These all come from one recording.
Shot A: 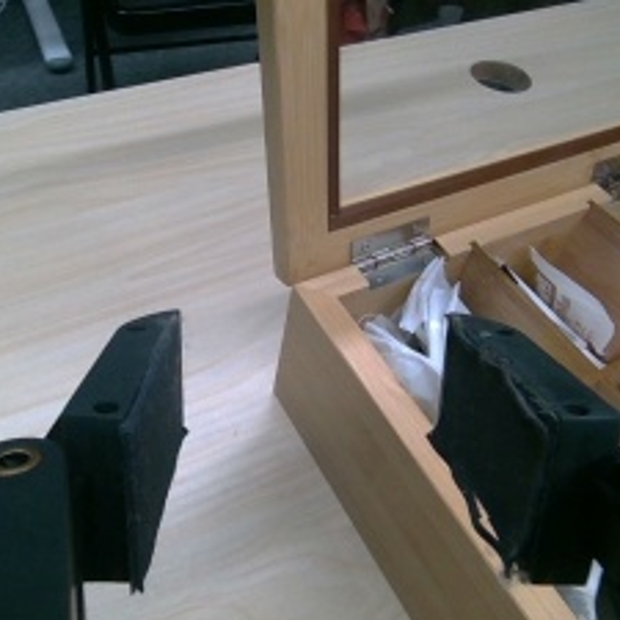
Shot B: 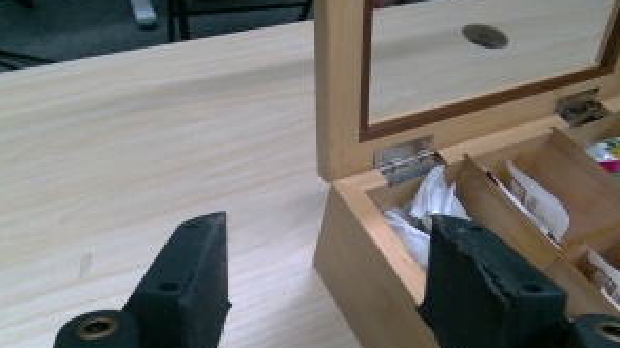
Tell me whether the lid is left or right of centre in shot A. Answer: Right.
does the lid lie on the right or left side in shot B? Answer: Right.
